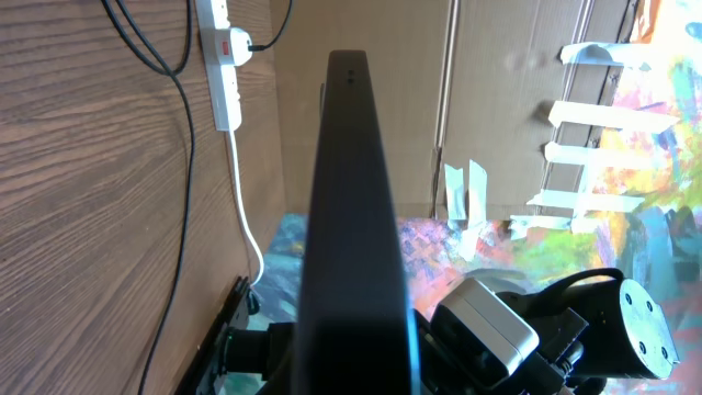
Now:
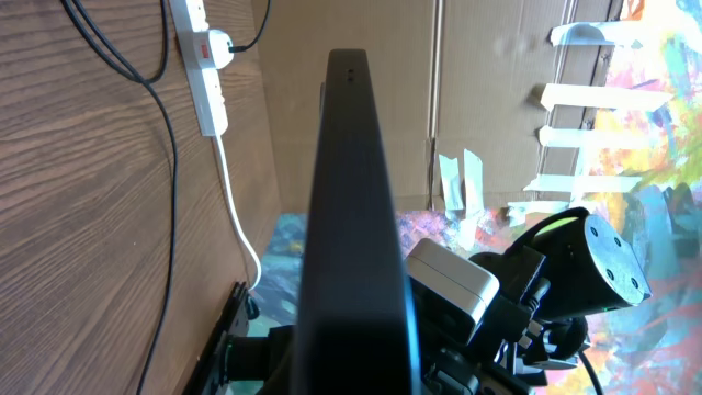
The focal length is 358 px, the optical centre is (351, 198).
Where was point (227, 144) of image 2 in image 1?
[239, 140]
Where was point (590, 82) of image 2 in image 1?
[598, 101]
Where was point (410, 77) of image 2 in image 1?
[421, 86]
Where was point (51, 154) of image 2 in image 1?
[78, 135]
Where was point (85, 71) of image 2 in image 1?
[114, 59]
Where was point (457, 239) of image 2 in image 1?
[458, 249]
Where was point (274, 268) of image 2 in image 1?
[275, 267]
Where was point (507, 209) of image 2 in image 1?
[509, 221]
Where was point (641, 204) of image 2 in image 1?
[642, 225]
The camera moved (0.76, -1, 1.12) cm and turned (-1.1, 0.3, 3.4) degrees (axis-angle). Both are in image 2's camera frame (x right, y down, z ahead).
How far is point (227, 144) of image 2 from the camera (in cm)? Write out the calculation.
Match in image 1: (239, 140)
Lens distortion: small
Corrected for the turn = (239, 140) rotated by (1.1, -0.3, -3.4) degrees = (233, 140)
Disparity in x = 233 − 227 = 6 px, too small to triangulate
Depth by eye ≈ 65.5 cm
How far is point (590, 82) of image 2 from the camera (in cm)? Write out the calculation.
Match in image 1: (598, 101)
Lens distortion: small
Corrected for the turn = (598, 101) rotated by (1.1, -0.3, -3.4) degrees = (590, 79)
Disparity in y = 79 − 82 = -3 px, too small to triangulate
Depth by eye ≈ 87.3 cm
